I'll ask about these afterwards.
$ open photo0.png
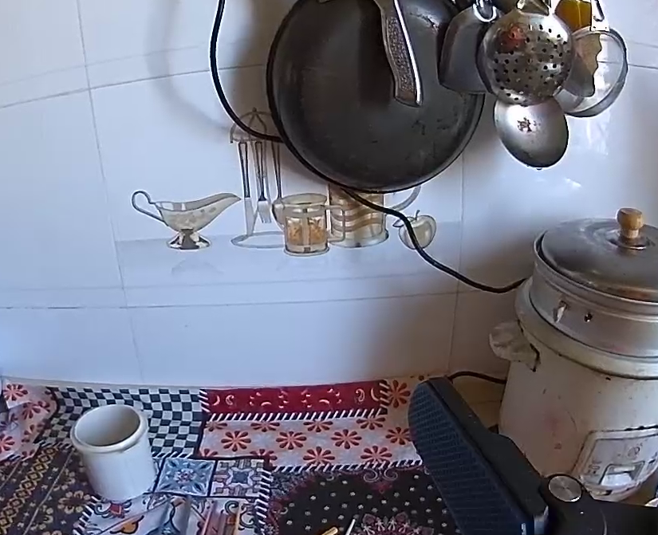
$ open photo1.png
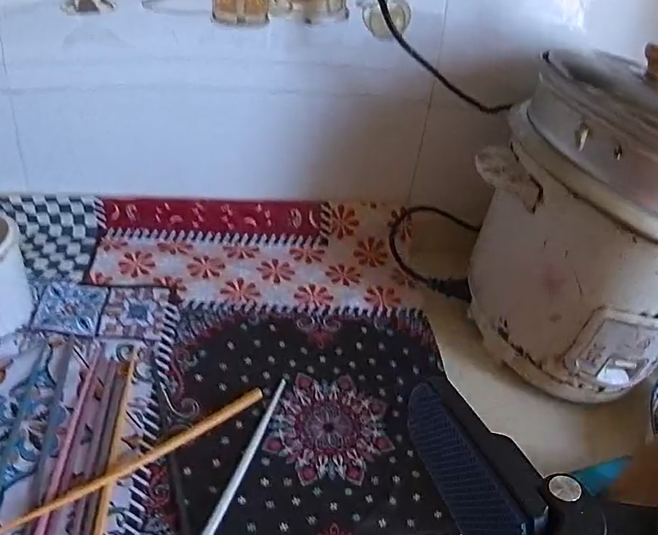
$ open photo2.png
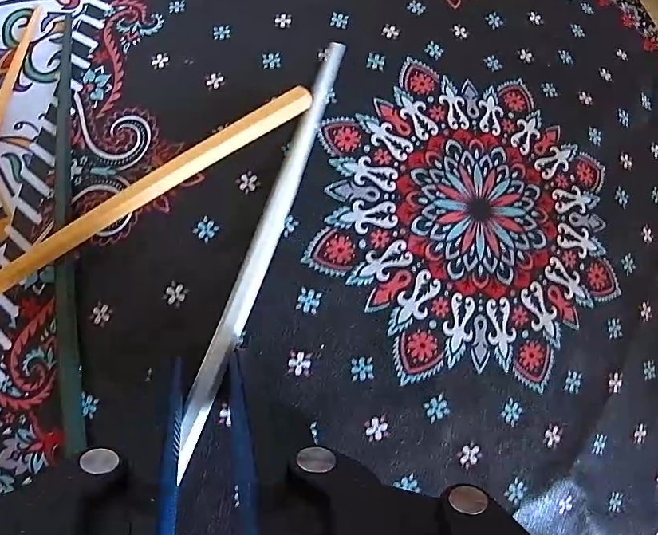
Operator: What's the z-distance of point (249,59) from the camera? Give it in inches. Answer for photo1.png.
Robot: approximately 17.0 inches
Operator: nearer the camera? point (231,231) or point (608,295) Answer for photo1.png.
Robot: point (608,295)
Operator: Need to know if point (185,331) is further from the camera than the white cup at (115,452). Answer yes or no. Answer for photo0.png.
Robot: yes
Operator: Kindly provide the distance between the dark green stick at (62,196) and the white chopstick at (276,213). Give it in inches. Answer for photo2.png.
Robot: approximately 2.6 inches
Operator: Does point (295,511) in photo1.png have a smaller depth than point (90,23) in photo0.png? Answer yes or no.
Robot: yes
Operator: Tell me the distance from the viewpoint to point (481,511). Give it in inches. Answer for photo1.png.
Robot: approximately 3.3 inches
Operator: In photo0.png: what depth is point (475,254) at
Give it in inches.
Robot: approximately 24.2 inches
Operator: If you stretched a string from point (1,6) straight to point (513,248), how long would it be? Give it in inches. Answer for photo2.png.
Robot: approximately 8.6 inches
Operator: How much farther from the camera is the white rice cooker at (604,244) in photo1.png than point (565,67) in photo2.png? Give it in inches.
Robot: 6.3 inches
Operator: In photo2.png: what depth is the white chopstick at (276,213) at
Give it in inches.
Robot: approximately 5.3 inches
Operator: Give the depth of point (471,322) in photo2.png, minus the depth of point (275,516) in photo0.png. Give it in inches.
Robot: -14.4 inches
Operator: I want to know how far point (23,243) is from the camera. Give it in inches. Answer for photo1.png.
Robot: approximately 18.7 inches
